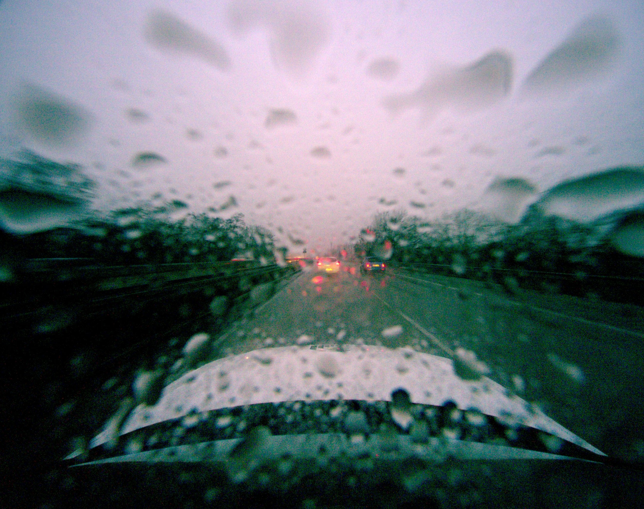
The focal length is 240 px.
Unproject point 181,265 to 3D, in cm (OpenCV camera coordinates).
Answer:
(-396, 33, 655)

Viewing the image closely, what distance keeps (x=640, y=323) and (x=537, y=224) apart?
15.1m

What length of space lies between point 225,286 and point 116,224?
71.9ft

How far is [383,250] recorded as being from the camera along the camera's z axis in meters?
18.0

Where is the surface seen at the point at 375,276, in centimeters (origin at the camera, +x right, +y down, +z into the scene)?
(361, 176, 1795)

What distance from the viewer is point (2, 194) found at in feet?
54.3

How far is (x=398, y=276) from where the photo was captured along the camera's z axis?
58.0ft

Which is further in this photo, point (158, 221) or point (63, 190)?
point (158, 221)

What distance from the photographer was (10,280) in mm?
3001

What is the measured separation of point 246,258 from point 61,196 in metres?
18.9

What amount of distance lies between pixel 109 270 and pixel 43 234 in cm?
2283

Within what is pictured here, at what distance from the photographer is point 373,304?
7.42 meters

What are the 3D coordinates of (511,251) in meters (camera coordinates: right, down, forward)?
(12.91, -0.13, 16.79)

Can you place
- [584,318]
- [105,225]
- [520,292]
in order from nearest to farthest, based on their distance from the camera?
[584,318] → [520,292] → [105,225]

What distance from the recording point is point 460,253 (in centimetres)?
2839

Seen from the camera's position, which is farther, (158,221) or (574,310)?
(158,221)

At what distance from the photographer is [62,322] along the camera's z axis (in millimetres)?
3399

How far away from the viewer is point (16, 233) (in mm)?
16127

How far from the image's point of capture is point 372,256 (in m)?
18.1

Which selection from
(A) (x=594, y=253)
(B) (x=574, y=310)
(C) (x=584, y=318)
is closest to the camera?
(C) (x=584, y=318)

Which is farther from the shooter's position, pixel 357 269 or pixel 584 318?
pixel 357 269

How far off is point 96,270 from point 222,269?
5399 millimetres

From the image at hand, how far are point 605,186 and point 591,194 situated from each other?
934 millimetres
